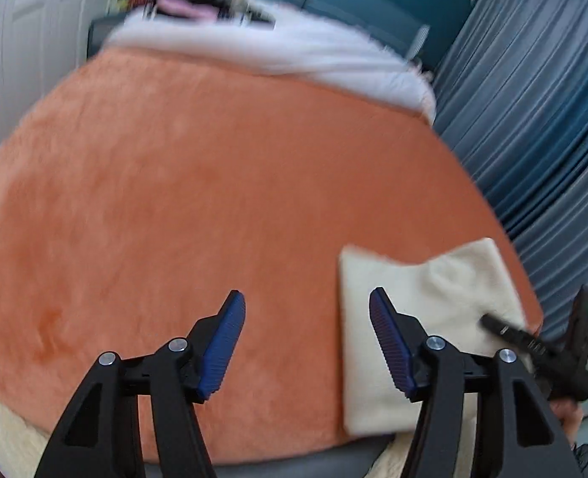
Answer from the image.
Does pixel (383,224) or pixel (188,297) sit farther from the camera?
pixel (383,224)

Pixel (237,261) is how far from the camera? (Unit: inches) Roughly is fine. Digits only.
14

How far from the camera would you say pixel (328,81) is? (Unit: inches) Roughly is fine. Digits only.
37

Pixel (198,114) closer than pixel (313,413)? True or false?
false

Q: distance between pixel (383,224) and pixel (237,261)? (Unit: inches) Roughly is fine. Digits only.
13

